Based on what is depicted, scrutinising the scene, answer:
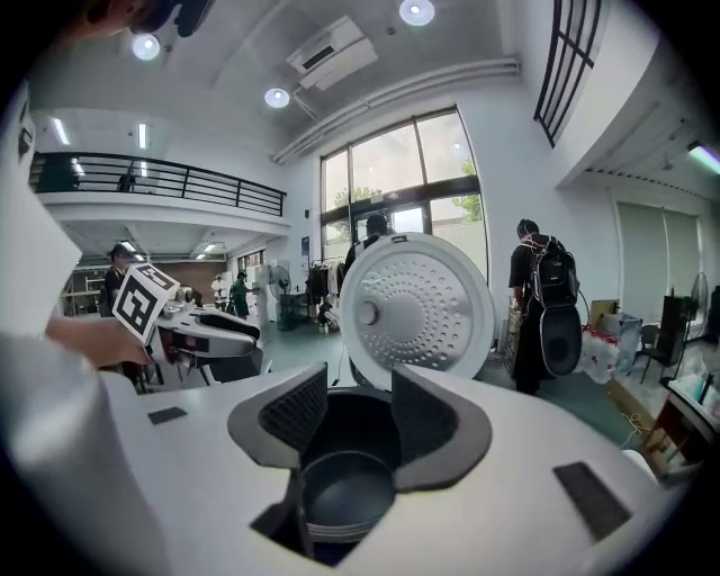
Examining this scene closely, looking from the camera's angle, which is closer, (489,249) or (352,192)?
(489,249)

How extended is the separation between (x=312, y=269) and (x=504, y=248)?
3458 millimetres

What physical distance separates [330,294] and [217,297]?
4202 mm

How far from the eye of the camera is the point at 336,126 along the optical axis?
302.5 cm

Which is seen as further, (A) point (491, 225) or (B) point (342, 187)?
(B) point (342, 187)

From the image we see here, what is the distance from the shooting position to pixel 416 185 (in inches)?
111.45

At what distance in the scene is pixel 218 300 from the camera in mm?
4434

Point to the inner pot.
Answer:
(345,495)

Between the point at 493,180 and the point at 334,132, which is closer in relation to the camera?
the point at 493,180

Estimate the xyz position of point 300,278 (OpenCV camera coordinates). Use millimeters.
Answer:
(-1447, -63, 3968)

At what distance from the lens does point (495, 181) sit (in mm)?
1943

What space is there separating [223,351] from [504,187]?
3.254 metres

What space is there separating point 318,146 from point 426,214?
322.3 cm

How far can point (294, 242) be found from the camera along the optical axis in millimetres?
4086

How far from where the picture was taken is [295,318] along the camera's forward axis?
153.67 inches

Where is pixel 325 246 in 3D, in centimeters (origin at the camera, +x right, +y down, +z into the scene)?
(-83.8, -82.3, 397.5)

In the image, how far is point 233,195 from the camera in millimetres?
3060

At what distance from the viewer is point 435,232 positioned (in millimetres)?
2762
